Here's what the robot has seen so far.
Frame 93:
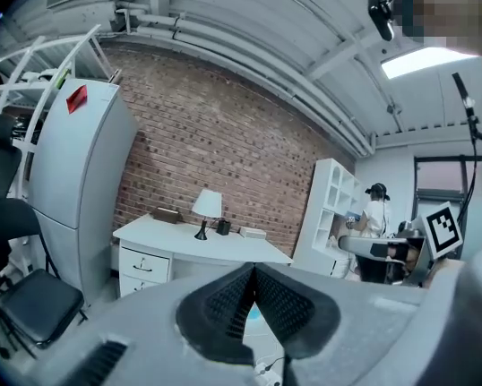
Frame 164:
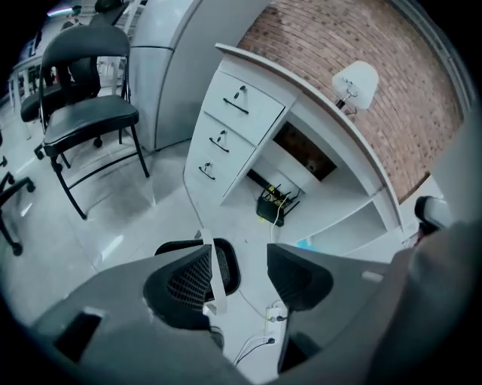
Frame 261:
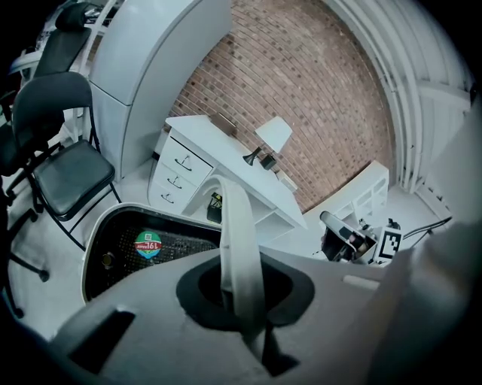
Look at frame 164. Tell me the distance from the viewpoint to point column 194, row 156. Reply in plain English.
The depth is 60 centimetres.

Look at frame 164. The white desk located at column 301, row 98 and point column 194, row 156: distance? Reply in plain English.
Looks like 57 centimetres.

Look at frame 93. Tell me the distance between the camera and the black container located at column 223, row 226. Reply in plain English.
The camera is 119 centimetres from the black container located at column 223, row 226.

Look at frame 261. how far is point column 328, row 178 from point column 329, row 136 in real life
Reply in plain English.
Roughly 56 centimetres.

